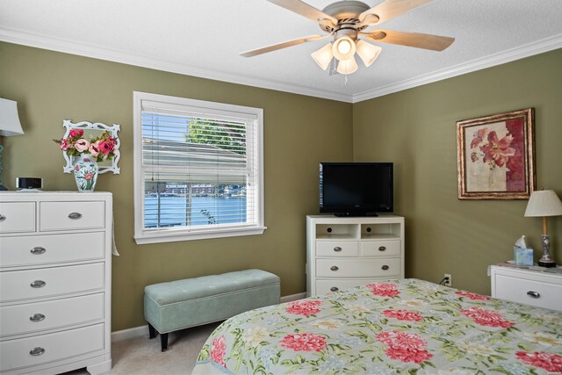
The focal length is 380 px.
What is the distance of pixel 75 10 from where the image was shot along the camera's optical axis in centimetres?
258

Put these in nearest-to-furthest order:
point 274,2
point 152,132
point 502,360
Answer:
point 502,360 < point 274,2 < point 152,132

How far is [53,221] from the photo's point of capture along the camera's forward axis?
263 cm

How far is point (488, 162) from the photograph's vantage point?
3590 millimetres

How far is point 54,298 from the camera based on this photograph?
2631 millimetres

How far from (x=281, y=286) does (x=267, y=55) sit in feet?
8.24

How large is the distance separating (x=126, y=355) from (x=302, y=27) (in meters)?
2.94

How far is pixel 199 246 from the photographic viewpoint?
3.80 metres

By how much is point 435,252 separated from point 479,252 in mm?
499

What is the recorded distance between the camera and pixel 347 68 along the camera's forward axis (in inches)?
93.6

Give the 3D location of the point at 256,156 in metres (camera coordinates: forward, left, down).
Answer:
(4.21, 0.27, -0.34)

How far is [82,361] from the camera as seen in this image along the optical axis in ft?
8.95

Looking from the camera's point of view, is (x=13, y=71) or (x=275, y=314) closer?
(x=275, y=314)

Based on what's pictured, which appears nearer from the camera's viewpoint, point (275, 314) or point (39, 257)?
point (275, 314)

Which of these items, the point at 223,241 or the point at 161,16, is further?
the point at 223,241

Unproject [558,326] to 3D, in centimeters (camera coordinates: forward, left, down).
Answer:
(175, -128, 64)

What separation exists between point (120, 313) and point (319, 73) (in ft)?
9.91

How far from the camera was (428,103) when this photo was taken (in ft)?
13.6

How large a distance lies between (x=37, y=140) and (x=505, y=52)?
159 inches

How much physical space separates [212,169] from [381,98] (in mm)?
2266

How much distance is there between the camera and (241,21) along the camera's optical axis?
9.04ft

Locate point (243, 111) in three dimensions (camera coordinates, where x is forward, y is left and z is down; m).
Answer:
(4.09, 0.40, -0.81)

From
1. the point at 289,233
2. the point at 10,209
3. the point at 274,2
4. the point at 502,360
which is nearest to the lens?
the point at 502,360
